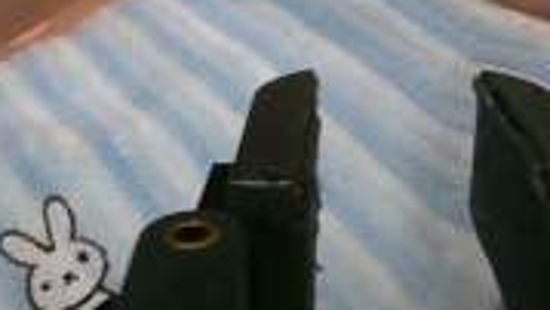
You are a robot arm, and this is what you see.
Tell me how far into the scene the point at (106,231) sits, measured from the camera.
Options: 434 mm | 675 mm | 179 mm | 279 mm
179 mm

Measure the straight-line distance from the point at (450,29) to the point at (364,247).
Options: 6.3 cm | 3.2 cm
6.3 cm

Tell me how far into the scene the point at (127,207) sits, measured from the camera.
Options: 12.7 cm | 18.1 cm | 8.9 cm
18.1 cm

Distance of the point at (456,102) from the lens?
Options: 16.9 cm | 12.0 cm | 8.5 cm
16.9 cm

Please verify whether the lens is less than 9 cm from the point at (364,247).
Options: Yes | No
No

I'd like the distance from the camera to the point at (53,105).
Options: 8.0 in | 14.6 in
8.0 in

